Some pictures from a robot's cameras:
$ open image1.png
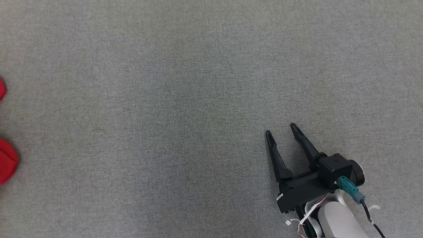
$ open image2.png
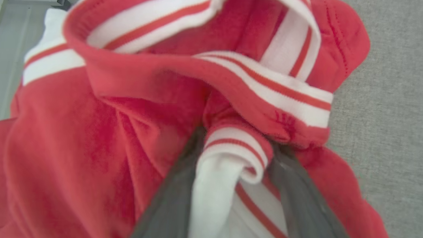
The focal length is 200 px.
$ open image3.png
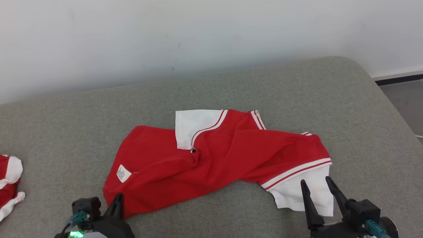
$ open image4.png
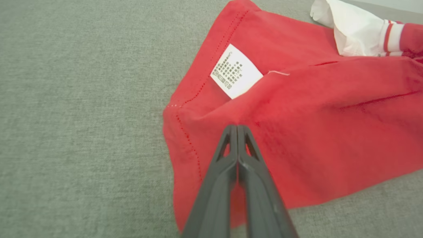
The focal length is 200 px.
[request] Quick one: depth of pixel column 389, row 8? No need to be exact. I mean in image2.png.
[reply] ~110 millimetres
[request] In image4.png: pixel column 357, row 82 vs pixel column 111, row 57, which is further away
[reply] Pixel column 111, row 57
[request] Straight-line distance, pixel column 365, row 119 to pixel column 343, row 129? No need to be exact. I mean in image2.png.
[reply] ~14 millimetres
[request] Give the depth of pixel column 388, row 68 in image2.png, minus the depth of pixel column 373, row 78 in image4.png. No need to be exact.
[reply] -24 millimetres
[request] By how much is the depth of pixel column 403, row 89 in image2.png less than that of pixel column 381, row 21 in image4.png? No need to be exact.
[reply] 80 millimetres
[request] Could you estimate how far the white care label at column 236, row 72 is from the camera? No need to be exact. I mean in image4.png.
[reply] ~135 millimetres
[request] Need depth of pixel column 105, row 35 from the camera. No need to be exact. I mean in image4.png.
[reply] ~184 millimetres
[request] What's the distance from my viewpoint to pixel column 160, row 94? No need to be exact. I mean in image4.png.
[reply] ~148 millimetres
